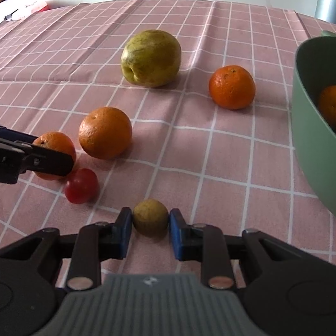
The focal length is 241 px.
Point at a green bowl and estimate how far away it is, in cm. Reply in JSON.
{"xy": [314, 147], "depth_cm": 12.9}
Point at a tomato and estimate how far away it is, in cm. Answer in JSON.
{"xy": [81, 185], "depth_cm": 18.0}
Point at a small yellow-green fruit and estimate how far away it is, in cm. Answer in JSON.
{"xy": [150, 220], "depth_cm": 14.0}
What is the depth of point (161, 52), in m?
0.220
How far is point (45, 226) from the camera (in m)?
0.184
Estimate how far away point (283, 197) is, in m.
0.171
